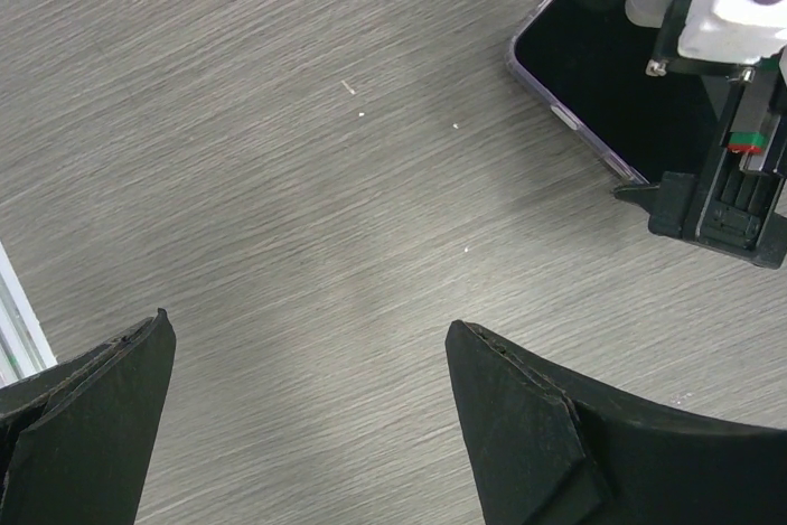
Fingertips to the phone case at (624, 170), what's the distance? 229 mm
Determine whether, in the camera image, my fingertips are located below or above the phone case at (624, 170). below
